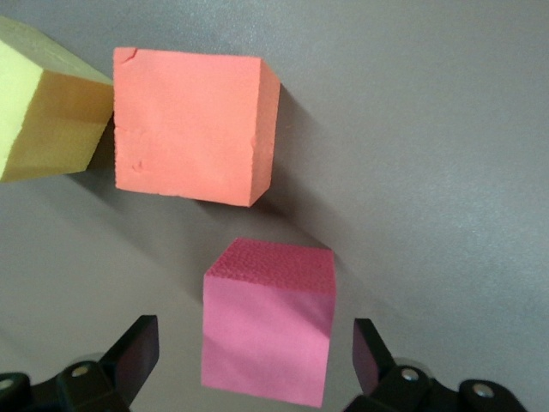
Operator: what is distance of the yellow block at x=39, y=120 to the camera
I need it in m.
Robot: 0.154 m.
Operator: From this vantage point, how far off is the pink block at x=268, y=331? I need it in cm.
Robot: 15.0 cm.
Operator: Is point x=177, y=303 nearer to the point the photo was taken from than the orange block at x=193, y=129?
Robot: Nope.
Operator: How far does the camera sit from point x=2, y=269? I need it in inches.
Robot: 9.4 in.
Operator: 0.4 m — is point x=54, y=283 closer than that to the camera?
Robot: Yep.
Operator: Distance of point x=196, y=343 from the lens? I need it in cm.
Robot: 22.8 cm.
